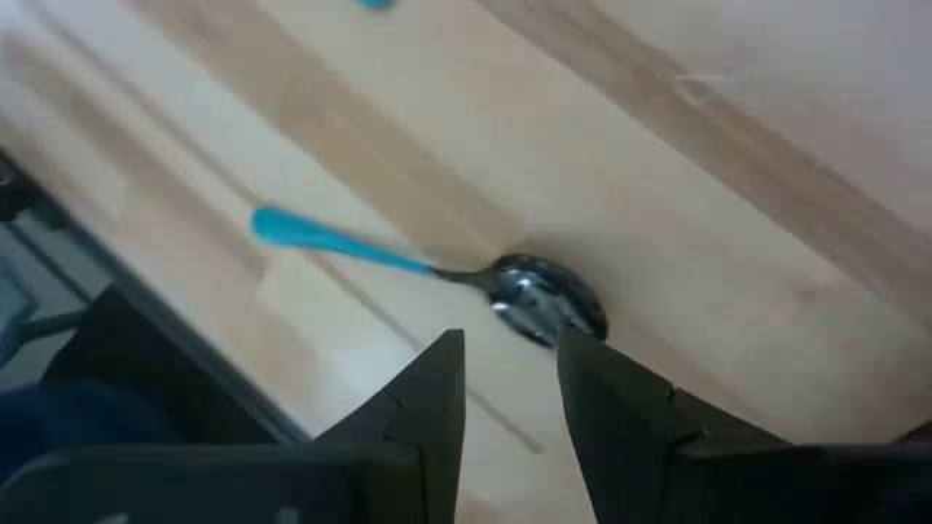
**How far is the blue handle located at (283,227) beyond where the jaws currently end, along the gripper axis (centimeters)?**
13.0 centimeters

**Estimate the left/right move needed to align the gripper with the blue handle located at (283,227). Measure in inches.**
4.0 inches left

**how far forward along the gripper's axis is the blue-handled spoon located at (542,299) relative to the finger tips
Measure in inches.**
2.9 inches

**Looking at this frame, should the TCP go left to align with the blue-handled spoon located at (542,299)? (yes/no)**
no

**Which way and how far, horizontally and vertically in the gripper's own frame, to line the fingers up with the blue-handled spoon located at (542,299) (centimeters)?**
2.0 centimeters right, then 2.3 centimeters down

